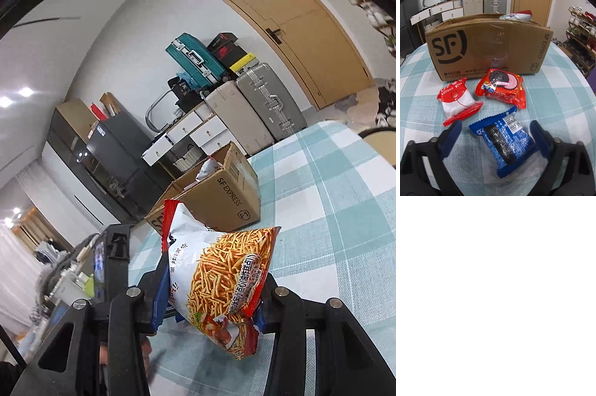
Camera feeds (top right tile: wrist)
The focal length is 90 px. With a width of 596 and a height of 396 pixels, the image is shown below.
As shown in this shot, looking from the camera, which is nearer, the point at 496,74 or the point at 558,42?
the point at 496,74

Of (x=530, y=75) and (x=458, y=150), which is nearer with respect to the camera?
(x=458, y=150)

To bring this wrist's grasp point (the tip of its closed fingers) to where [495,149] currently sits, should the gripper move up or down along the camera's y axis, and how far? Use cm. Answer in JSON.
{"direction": "down", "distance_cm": 3.6}

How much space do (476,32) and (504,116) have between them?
0.432 ft

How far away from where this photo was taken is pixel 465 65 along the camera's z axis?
16.0 centimetres

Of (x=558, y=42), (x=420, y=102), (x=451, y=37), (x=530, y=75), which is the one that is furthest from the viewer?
(x=558, y=42)

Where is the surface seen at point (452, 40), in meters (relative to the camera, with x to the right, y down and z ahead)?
(-0.071, -0.090, 0.114)

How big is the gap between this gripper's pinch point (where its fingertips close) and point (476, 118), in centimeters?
4.3

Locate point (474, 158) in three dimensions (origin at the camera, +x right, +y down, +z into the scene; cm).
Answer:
(-3.6, 9.5, 12.0)

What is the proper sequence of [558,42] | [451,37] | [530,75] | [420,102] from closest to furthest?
1. [451,37]
2. [420,102]
3. [530,75]
4. [558,42]

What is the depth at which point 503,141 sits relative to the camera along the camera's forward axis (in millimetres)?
108

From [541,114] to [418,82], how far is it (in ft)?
1.07

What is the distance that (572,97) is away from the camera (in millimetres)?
197

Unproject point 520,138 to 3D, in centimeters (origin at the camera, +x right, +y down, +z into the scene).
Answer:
(3.0, 5.4, 11.3)

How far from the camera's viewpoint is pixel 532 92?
0.641 feet

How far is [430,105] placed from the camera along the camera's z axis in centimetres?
16.1

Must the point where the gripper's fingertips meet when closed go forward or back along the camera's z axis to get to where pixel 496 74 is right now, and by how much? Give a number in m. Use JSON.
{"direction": "forward", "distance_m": 0.034}

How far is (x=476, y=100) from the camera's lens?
175mm

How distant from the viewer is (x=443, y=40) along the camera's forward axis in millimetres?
108

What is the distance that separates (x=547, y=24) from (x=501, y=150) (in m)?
3.68

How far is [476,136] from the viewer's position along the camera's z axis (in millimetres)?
140

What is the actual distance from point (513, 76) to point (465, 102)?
0.324ft

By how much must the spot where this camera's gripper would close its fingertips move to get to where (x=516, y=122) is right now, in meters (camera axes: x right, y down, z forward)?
(0.029, 0.005, -0.007)

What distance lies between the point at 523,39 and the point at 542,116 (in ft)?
0.48

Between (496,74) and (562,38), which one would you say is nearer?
(496,74)

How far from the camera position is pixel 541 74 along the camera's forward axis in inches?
9.11

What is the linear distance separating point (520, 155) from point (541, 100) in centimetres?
12.5
